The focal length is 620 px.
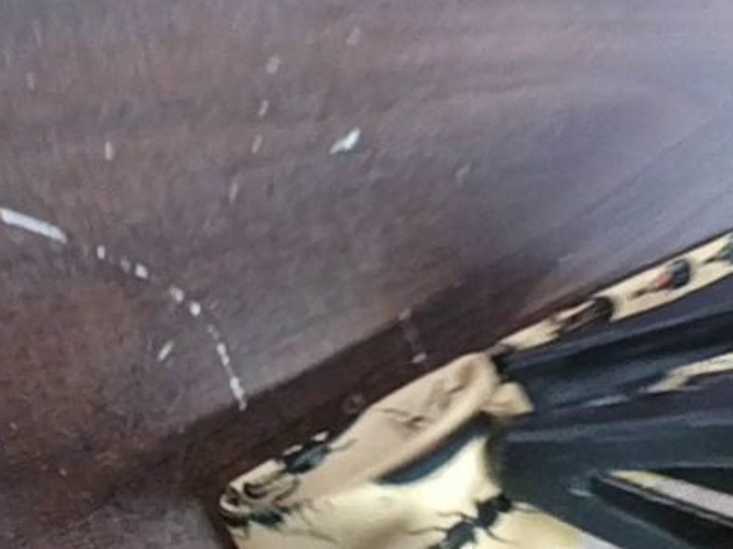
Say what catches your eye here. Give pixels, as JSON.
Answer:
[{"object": "tie", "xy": [340, 492]}]

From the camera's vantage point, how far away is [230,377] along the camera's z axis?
4.21 inches

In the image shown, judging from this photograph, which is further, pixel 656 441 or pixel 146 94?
pixel 146 94

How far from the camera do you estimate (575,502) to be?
9.6cm

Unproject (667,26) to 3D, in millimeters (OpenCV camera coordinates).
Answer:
(96, -81, 171)

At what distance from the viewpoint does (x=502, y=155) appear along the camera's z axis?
0.136m

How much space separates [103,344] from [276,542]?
0.142 feet

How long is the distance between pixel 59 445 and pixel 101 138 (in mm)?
52

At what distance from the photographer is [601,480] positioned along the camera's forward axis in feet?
0.319

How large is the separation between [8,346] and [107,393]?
1.9 centimetres

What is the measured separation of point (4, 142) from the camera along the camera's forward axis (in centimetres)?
9.2

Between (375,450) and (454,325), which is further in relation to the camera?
(454,325)

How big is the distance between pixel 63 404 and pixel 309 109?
71 mm

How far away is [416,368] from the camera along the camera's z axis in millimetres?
123

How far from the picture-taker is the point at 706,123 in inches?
6.89

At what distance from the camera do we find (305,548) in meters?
0.093

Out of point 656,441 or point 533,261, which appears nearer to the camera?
point 656,441

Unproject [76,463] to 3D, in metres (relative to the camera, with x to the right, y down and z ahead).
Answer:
(-0.050, 0.032, 0.094)
